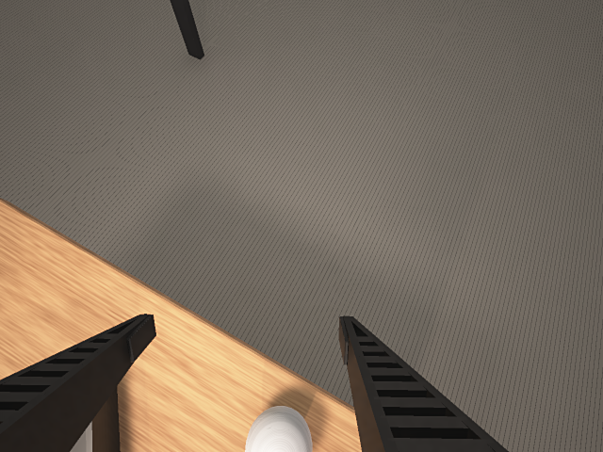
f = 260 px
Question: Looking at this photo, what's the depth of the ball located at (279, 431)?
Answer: approx. 0.23m

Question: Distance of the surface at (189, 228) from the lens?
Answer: approx. 1.23m

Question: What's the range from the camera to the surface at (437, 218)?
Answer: approx. 1.33m

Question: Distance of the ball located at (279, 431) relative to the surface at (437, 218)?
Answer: approx. 1.33m

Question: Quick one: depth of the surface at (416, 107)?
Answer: approx. 1.58m

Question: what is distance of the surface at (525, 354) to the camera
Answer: approx. 1.14m

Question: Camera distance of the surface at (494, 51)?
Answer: approx. 1.80m

